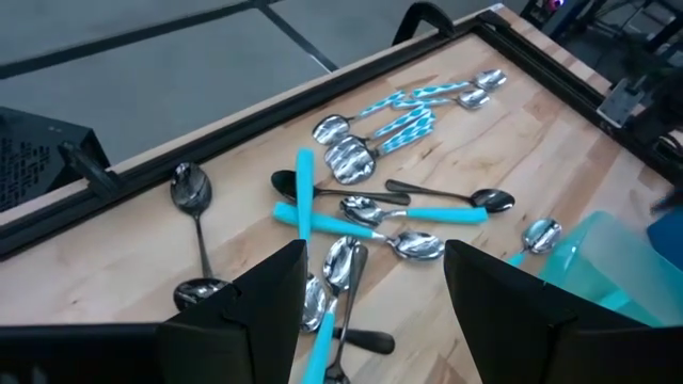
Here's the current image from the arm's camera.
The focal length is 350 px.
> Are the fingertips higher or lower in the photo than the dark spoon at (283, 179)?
Lower
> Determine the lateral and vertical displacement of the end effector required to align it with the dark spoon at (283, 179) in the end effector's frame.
7.8cm to the left; 5.7cm down
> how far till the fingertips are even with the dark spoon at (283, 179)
About 26.2cm
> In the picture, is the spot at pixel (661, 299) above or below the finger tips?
Below
